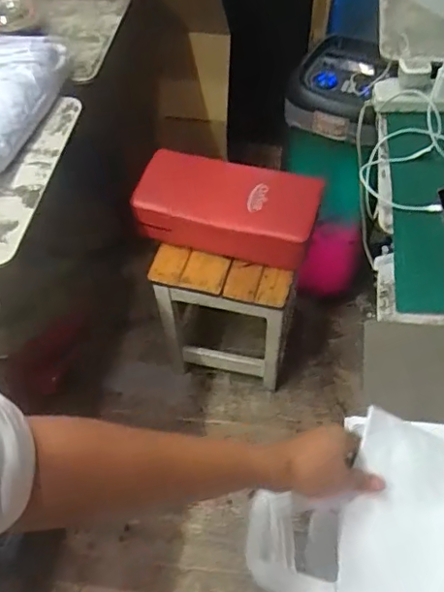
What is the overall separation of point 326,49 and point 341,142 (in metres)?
0.216

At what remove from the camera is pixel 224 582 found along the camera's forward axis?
1.276 m

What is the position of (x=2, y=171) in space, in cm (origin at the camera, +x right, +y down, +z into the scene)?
(-37.2, -20.8, 95.2)

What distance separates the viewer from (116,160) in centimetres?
180.6

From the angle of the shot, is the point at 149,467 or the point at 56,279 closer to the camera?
the point at 149,467

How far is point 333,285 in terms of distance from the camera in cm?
168.6

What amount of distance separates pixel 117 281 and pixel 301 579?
4.157ft

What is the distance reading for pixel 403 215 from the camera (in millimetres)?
888

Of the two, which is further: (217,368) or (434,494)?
(217,368)

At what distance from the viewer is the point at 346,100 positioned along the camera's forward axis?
47.52 inches

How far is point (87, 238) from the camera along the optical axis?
1.796m

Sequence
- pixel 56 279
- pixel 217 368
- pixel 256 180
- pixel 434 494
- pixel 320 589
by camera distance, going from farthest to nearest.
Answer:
pixel 56 279
pixel 217 368
pixel 256 180
pixel 434 494
pixel 320 589

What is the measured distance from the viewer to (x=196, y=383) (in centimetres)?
157.4

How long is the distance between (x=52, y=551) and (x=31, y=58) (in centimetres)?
109.2

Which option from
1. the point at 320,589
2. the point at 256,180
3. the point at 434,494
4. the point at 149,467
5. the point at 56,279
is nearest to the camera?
the point at 149,467

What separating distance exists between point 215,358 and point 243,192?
505 mm

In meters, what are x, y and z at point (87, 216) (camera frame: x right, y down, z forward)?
(-0.426, -0.248, 1.771)

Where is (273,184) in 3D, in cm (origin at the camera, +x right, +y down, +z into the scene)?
(11.4, -24.1, 122.1)

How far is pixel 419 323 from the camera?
793 millimetres

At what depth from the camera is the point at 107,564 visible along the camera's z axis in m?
1.306

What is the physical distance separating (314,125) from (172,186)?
1.092 feet

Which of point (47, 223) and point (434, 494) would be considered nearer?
point (434, 494)

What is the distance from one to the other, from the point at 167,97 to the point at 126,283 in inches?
22.46
